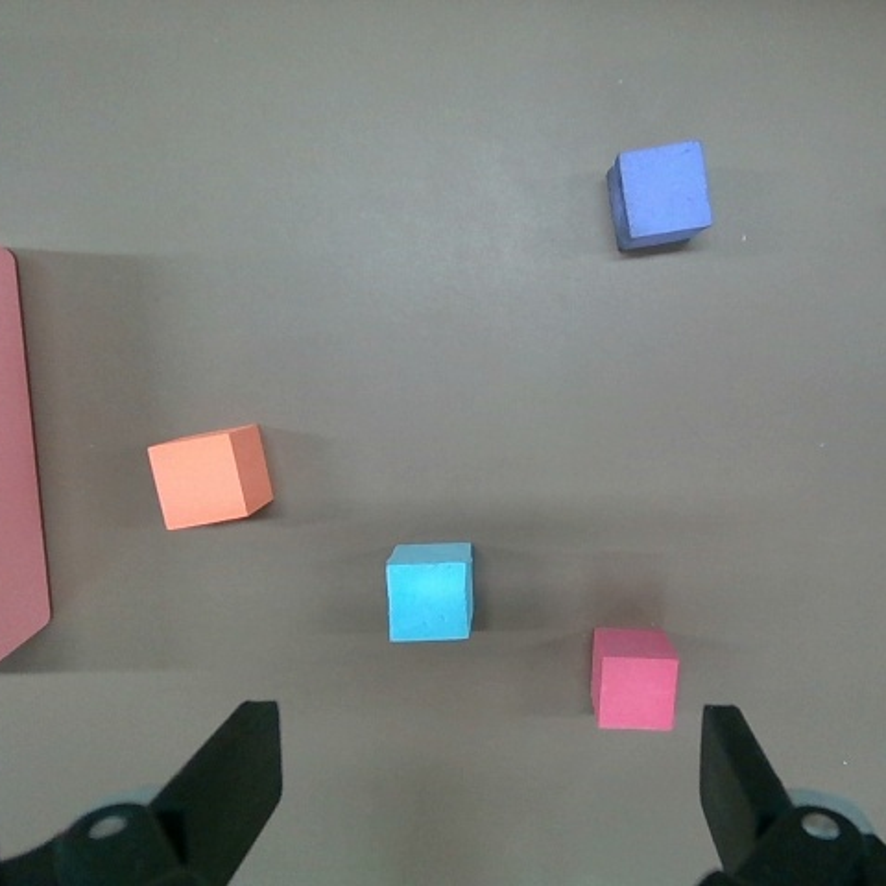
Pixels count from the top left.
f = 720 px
Which way should a wrist camera swing, right or left, to re-center its view from the resting blue cube near (658, 189) to the sky-blue block near (429, 576)?
Left
Of the sky-blue block near (429, 576) or the resting blue cube near (658, 189), which one would someone be wrong to call the one on the left in this photo?
The resting blue cube
Which side of the image centre is crowded by the red block near (634, 663), left or right?
Right
Suppose the arm on whichever side of the frame is closer handles the red block near (634, 663). Is that the right-side arm?
Yes
